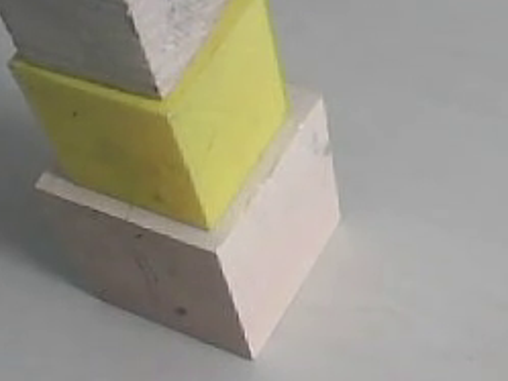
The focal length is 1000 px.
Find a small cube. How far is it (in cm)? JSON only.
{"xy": [223, 286], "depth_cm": 36.8}
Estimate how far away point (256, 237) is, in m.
0.37
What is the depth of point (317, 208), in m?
0.42
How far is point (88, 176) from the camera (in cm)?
36.0
